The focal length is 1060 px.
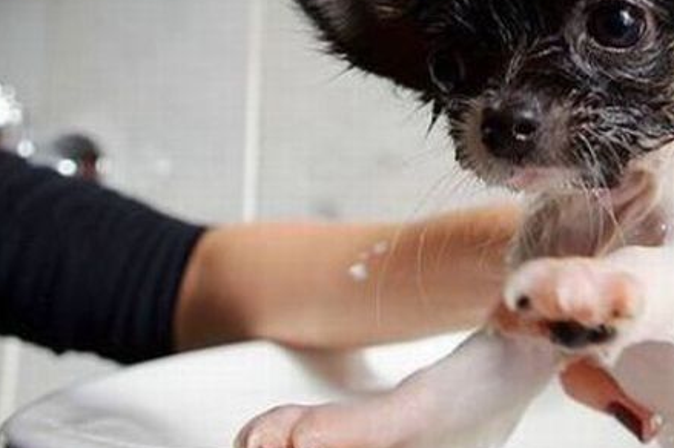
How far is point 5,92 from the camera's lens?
0.71 meters

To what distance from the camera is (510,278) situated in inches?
9.7

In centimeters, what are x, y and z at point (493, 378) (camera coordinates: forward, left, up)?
(32, -5, -5)

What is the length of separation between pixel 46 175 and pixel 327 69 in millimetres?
412

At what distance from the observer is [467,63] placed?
0.22 meters

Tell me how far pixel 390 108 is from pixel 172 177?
48 centimetres

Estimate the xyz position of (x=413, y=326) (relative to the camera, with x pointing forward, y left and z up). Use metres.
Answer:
(0.45, -0.03, -0.04)

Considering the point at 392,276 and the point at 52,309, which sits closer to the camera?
the point at 392,276

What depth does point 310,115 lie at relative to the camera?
1.52 ft

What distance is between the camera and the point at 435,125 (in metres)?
0.25

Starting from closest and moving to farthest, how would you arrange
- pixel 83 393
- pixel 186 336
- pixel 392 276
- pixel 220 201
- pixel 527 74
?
1. pixel 527 74
2. pixel 83 393
3. pixel 392 276
4. pixel 186 336
5. pixel 220 201

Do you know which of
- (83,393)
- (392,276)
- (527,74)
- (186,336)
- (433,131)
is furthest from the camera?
(186,336)

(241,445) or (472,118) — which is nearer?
(472,118)

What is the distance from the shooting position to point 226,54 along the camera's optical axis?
637mm

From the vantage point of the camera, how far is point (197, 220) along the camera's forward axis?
2.46ft

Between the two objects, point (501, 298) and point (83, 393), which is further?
point (83, 393)

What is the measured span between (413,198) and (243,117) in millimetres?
249

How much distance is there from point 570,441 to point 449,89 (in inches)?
7.9

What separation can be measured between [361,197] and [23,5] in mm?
349

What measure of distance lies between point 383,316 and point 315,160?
10cm

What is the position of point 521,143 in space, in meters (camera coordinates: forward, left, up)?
(0.21, -0.04, 0.02)

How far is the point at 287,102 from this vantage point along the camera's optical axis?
0.52 metres

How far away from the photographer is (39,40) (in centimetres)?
74
